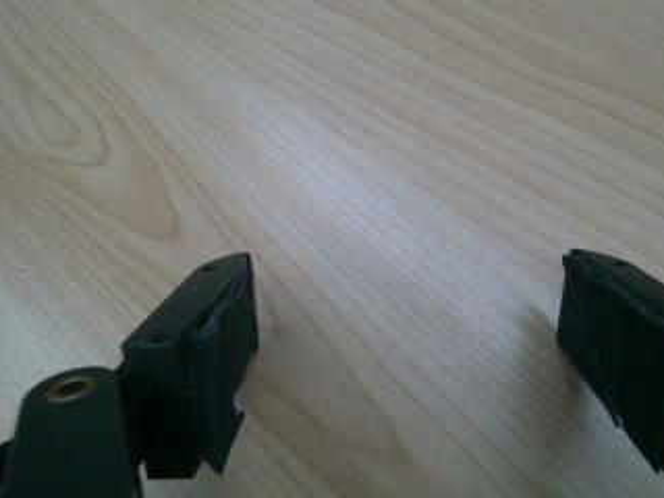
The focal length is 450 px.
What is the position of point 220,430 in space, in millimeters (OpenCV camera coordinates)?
(-18, 29, 74)

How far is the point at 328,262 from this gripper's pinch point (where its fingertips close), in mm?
23

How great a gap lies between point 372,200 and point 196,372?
0.250 ft

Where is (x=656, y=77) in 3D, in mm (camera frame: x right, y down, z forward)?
(113, -60, 146)

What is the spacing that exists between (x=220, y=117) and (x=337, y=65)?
1.75 inches

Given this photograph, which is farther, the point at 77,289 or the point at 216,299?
the point at 77,289

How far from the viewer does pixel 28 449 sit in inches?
2.14

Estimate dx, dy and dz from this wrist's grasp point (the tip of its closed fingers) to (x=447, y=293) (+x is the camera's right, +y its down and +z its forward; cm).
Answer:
(1.2, 0.5, 0.5)

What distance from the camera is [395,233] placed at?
0.407 feet

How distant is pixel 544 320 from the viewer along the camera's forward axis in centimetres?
10.9

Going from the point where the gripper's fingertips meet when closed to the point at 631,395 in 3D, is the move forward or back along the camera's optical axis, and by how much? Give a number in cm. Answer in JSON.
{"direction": "back", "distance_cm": 4.2}

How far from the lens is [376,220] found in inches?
4.97

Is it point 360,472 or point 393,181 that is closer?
point 360,472

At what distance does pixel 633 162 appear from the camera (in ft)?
0.427

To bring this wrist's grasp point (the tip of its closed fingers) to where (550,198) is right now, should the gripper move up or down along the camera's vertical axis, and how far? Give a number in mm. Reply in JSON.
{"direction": "up", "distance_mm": 21}

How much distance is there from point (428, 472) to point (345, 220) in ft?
0.218

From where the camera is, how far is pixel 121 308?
12.0 centimetres

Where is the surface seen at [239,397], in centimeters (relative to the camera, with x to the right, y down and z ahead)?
(-2.1, 3.5, 10.9)

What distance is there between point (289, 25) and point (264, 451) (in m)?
0.146

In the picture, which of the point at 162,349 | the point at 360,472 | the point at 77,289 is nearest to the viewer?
the point at 162,349

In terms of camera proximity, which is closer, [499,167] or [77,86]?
[499,167]

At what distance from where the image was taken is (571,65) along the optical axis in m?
0.151

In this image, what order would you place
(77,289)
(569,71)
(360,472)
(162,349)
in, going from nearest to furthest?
(162,349)
(360,472)
(77,289)
(569,71)

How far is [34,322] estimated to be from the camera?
11.9cm

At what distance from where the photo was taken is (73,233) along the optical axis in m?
0.131

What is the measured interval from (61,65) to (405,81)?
0.397 ft

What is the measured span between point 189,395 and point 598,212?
0.380 ft
